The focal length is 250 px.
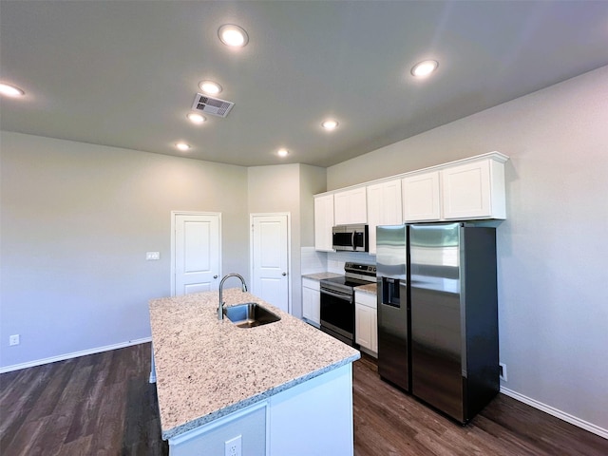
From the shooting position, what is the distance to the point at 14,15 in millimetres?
1481

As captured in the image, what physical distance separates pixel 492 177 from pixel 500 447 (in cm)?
217

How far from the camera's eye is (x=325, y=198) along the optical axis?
4.40 metres

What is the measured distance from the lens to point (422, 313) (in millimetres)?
2424

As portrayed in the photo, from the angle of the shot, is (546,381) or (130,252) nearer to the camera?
(546,381)

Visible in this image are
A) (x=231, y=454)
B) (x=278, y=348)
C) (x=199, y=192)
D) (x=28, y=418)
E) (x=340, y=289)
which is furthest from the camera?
(x=199, y=192)

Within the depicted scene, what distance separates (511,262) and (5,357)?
576cm

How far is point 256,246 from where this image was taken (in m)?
4.69

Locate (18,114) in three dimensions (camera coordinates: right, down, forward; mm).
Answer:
(-2992, -1190, 2668)

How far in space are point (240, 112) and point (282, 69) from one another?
2.78 ft

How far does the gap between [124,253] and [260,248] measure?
206cm

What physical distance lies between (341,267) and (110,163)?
3.91 m

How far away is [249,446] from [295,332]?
73cm

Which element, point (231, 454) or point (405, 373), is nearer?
point (231, 454)

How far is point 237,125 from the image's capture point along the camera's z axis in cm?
300

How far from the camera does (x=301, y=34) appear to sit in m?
1.64

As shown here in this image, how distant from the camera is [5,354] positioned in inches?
120

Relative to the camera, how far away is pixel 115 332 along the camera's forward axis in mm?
3633

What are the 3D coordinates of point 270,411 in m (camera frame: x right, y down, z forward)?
(-0.16, 0.89, 1.23)

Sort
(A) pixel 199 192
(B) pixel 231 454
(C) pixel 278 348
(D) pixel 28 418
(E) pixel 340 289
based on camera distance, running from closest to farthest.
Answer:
(B) pixel 231 454 < (C) pixel 278 348 < (D) pixel 28 418 < (E) pixel 340 289 < (A) pixel 199 192

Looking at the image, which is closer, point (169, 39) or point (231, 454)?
point (231, 454)

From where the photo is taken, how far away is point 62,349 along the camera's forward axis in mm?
3326

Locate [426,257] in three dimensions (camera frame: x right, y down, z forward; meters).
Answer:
(1.15, 0.28, 2.39)
